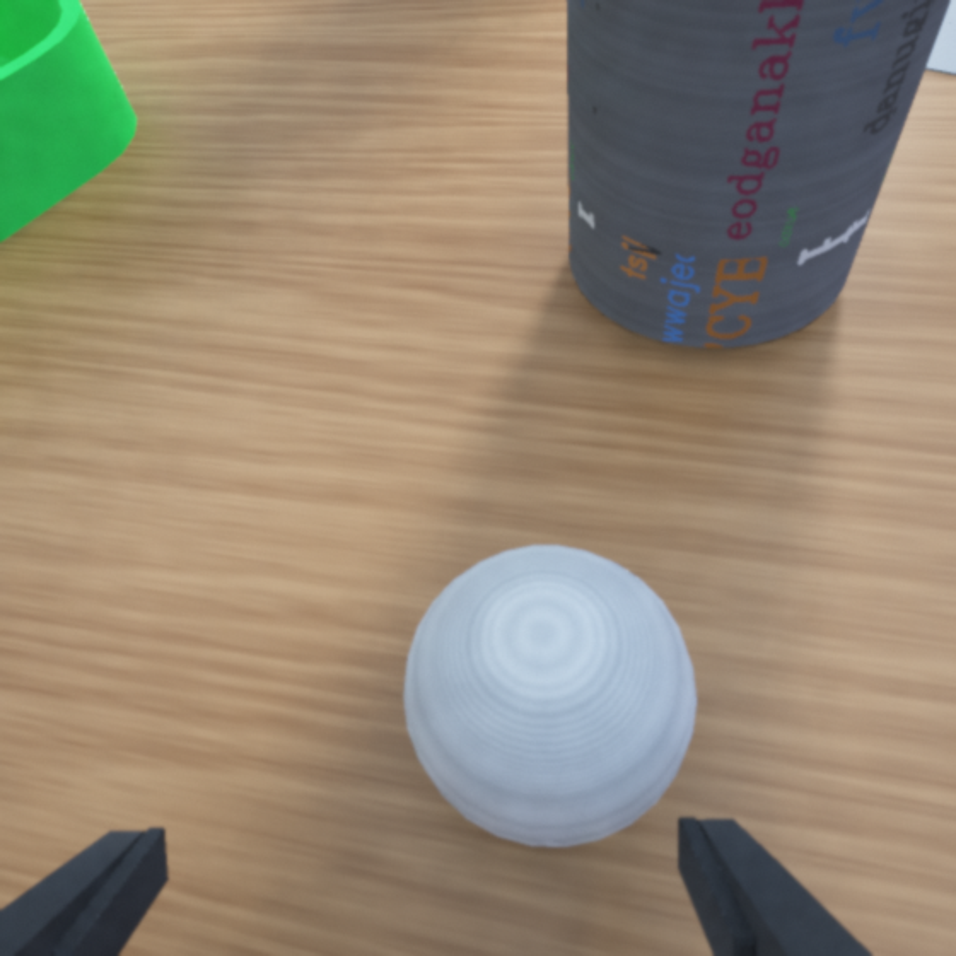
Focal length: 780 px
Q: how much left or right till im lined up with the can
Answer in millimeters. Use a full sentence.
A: The left/right gap between the gripper fingers and the can measures 51 mm right.
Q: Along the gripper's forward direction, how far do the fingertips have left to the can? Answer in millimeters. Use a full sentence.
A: Counting only the direction the gripper points, the can is ahead of the jaw tips by 42 mm.
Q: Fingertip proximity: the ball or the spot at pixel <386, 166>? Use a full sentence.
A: For the ball versus the spot at pixel <386, 166>, the item nearer the tool tip is the ball.
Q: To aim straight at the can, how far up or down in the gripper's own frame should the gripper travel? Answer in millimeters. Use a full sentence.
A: Looking through the wrist camera, the vertical separation between the gripper's forward line and the can is 100 mm up.
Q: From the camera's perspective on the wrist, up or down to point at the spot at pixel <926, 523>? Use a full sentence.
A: In the wrist camera frame, the gripper points at the spot at pixel <926, 523> by going up.
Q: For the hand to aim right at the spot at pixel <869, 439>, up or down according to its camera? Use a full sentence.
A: For the jaws to point directly at the spot at pixel <869, 439>, the camera frame direction is up.
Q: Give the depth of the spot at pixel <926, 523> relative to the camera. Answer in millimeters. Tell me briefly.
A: The spot at pixel <926, 523> sits 149 mm from the camera.
